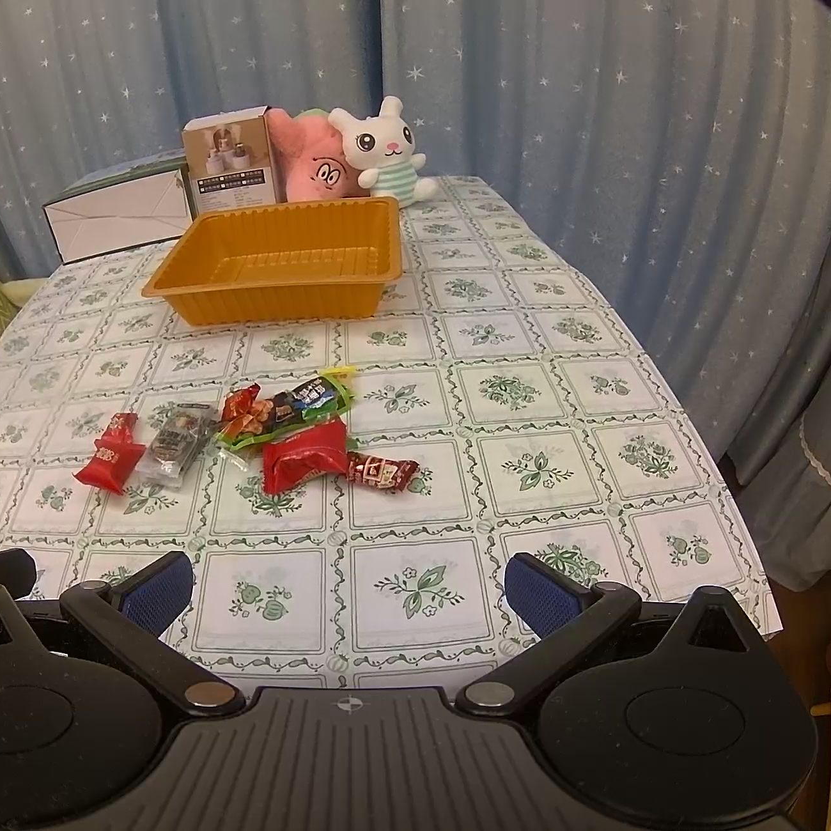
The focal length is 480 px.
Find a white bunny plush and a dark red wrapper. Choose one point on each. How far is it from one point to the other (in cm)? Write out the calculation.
White bunny plush: pixel (380, 142), depth ≈ 60.5 cm
Dark red wrapper: pixel (316, 451), depth ≈ 32.9 cm
Difference across the image ≈ 45.3 cm
Depth difference = 60.5 - 32.9 = 27.6 cm
Straight-line distance = √(difference across the image² + depth difference²) = √(45.3² + 27.6²) = 53.0 cm
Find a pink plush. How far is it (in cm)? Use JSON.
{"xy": [309, 145], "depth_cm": 64.2}
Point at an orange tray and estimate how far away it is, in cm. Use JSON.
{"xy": [287, 261], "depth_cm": 58.6}
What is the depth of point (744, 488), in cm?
105.3
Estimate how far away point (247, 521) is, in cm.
33.0
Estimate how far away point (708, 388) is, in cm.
100.9
